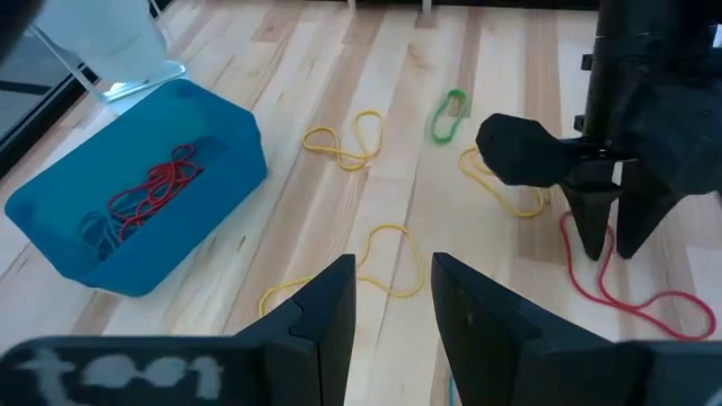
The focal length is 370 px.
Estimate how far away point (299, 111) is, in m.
0.416
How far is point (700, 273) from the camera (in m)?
0.274
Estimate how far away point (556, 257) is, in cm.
29.2
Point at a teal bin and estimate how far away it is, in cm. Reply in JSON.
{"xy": [56, 208], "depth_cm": 32.4}
